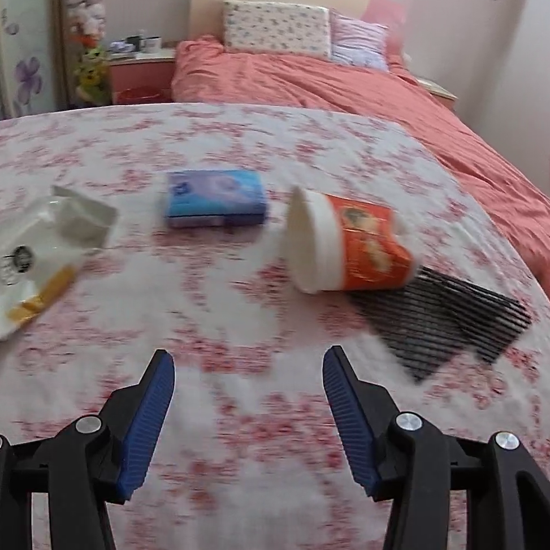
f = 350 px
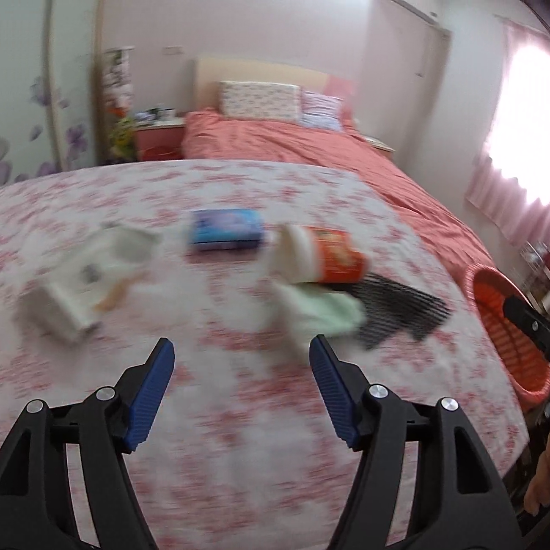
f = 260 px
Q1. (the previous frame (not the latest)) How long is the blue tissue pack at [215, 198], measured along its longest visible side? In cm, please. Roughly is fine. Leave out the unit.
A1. 7

